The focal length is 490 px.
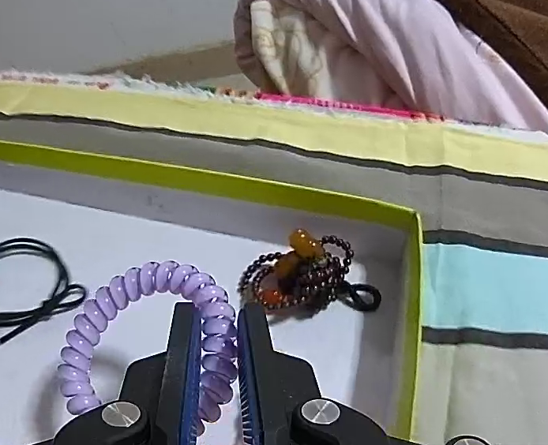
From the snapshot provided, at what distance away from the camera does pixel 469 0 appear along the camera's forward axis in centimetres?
43.2

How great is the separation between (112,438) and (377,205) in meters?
0.149

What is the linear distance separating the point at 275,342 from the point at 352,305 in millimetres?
36

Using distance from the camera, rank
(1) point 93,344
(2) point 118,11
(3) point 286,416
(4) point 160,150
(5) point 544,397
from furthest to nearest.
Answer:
(2) point 118,11 → (4) point 160,150 → (5) point 544,397 → (1) point 93,344 → (3) point 286,416

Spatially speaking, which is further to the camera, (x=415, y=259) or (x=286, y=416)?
(x=415, y=259)

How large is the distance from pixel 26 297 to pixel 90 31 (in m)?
1.107

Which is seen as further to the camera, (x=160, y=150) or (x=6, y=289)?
(x=160, y=150)

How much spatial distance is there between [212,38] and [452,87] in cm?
99.5

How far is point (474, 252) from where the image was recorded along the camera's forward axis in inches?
8.41

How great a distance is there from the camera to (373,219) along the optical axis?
0.198 m

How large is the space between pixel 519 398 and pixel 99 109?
28.4 cm

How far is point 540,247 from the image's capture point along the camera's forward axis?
216mm

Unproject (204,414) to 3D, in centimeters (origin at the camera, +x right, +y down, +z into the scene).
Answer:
(-1.7, 5.0, 11.7)

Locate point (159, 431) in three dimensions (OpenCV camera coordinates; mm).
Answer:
(-18, 34, 72)

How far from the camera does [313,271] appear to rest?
185mm

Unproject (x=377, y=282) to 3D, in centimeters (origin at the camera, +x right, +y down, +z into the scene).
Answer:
(4.4, 2.5, 20.1)

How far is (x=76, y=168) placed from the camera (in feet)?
0.718

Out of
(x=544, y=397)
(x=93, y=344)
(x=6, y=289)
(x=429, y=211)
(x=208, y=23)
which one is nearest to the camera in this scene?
(x=93, y=344)

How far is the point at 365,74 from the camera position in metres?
0.459

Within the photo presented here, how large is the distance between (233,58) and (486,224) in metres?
1.135

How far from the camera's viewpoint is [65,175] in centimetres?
22.4

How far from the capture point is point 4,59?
106.4 centimetres

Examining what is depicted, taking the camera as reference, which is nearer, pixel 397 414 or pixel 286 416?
pixel 286 416
